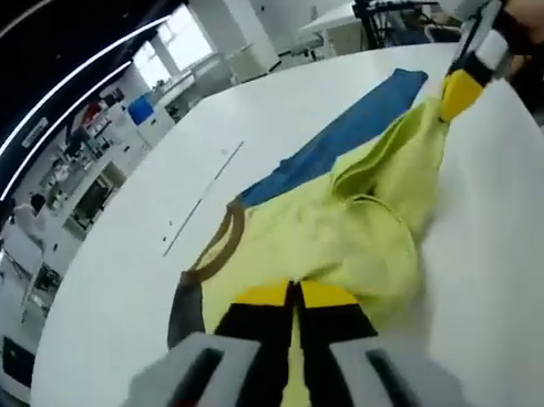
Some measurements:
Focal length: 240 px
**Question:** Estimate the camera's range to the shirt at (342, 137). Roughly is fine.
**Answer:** about 345 millimeters

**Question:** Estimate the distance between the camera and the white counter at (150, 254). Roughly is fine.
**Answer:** about 396 millimeters

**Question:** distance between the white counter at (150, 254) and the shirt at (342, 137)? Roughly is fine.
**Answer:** about 403 millimeters

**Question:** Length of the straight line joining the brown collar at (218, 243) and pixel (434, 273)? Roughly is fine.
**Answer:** about 265 millimeters

